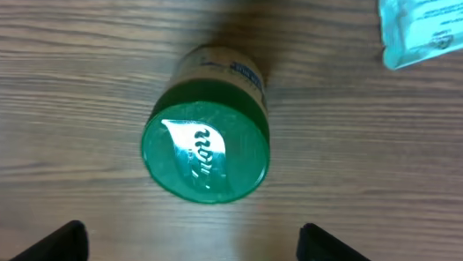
**Question:** To shrink the gap between the teal packet located at (428, 2) and the green-capped bottle located at (204, 141), which way in the picture should the teal packet located at (428, 2) be slid, right or left?
(A) left
(B) right
**Answer:** (A) left

**Question:** If a cloth is pulled across the picture starting from the right edge, which gets covered first: the teal packet located at (428, 2) or the green-capped bottle located at (204, 141)?
(A) the teal packet
(B) the green-capped bottle
**Answer:** (A) the teal packet

